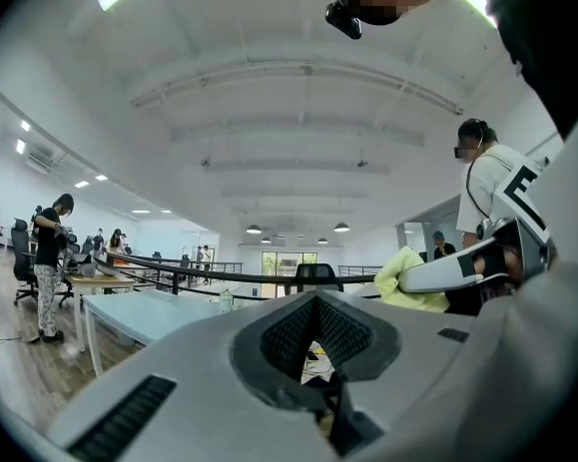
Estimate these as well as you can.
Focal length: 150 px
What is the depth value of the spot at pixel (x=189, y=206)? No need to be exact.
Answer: 364 cm.
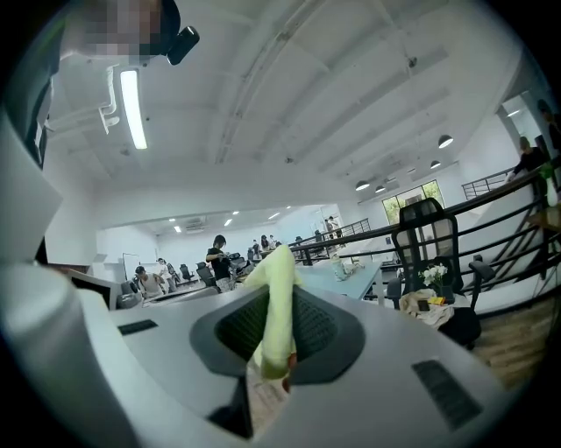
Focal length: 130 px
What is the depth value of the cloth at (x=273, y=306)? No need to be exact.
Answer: 8 cm.
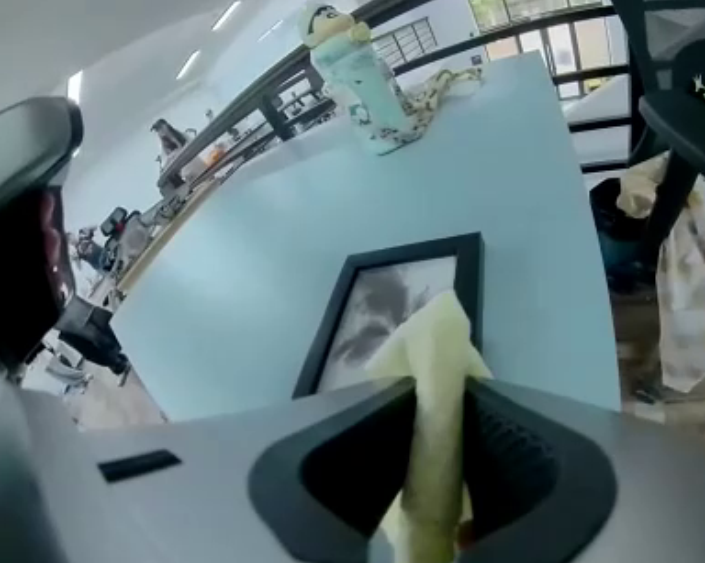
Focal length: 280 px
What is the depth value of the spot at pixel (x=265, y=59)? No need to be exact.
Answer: 438 cm.
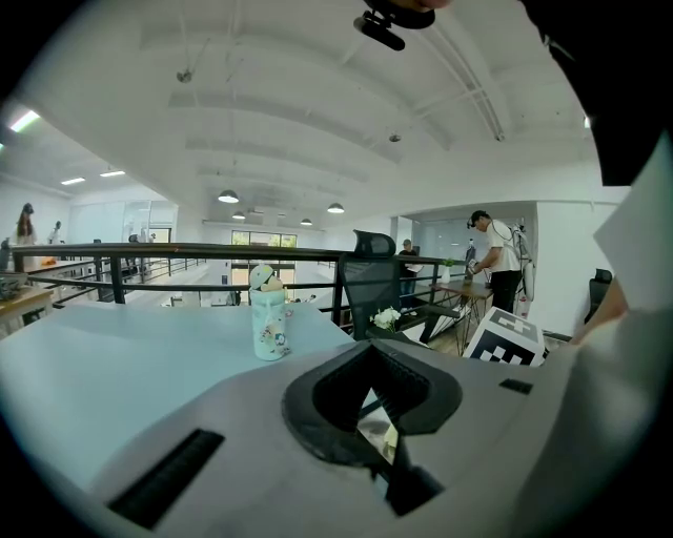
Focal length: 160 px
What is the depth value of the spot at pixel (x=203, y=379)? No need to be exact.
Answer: 22 cm.
